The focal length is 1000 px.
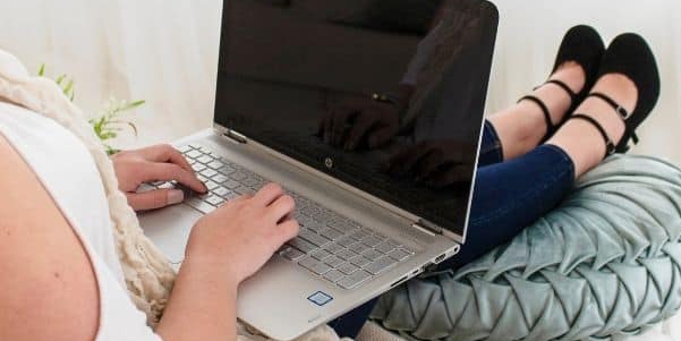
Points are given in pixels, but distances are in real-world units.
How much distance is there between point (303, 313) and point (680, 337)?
0.70 metres

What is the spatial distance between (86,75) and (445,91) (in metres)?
1.50

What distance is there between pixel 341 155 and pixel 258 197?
0.17 metres

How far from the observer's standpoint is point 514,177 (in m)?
1.33

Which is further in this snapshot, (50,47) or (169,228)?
(50,47)

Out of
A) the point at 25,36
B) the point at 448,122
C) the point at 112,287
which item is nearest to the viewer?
the point at 112,287

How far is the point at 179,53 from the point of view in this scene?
89.6 inches

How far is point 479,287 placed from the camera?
50.1 inches

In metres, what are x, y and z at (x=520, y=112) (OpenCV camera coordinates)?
(0.29, -0.09, 1.61)

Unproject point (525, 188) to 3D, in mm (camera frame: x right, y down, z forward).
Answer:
(247, 24, 1332)

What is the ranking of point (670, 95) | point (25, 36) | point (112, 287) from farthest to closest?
point (25, 36) → point (670, 95) → point (112, 287)

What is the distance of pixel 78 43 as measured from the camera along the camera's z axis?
7.67 ft

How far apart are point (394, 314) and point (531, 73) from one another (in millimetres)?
865

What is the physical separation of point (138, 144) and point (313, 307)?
134 centimetres

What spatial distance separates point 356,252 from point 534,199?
35 centimetres

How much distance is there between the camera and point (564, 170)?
1.41 meters

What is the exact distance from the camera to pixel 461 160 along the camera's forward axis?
106 cm

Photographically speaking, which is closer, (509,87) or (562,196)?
(562,196)

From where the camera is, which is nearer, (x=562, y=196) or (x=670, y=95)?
(x=562, y=196)

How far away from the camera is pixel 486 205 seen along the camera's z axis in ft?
4.23

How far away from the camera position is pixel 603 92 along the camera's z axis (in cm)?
162

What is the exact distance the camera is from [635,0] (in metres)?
1.85

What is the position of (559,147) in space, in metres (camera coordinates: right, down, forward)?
(0.32, -0.03, 1.44)
